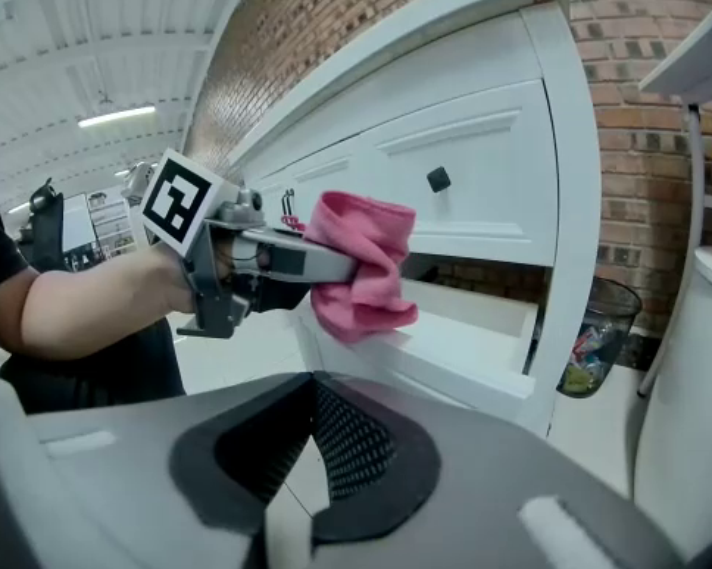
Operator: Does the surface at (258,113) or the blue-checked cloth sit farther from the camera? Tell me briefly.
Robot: There isn't a blue-checked cloth in this view.
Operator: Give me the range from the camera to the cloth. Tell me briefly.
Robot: The depth of the cloth is 0.172 m.
